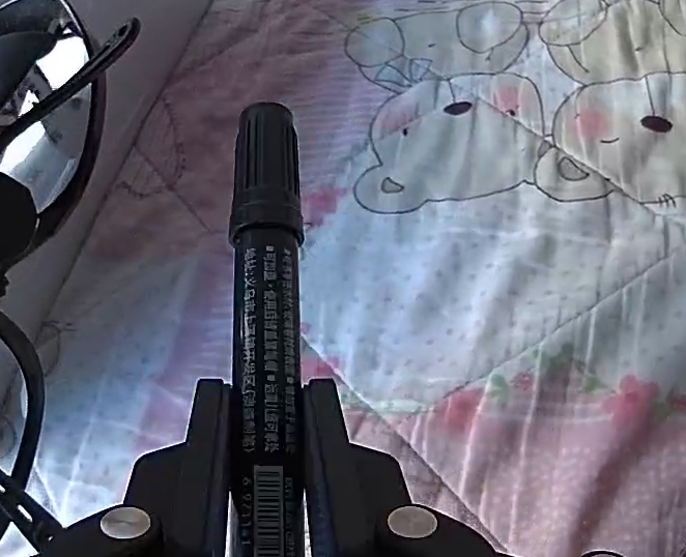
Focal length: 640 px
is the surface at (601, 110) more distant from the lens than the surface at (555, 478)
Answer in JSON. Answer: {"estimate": true}
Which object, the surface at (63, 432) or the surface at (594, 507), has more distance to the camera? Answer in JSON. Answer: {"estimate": "surface at (63, 432)"}
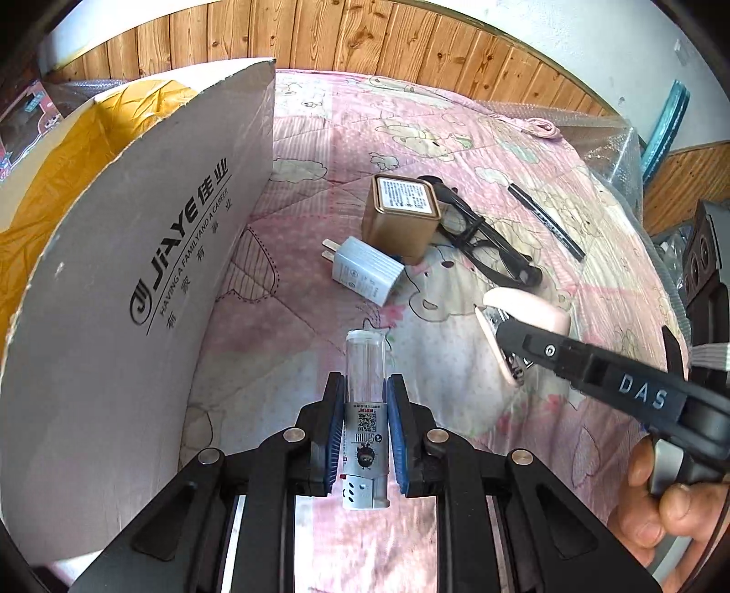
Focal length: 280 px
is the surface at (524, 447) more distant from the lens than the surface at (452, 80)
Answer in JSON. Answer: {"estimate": false}
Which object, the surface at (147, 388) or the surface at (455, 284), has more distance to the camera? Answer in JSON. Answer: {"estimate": "surface at (455, 284)"}
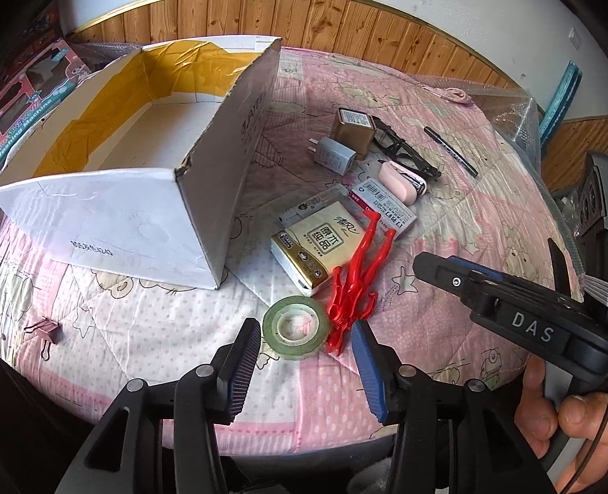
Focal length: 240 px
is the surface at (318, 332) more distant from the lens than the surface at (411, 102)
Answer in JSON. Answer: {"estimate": false}
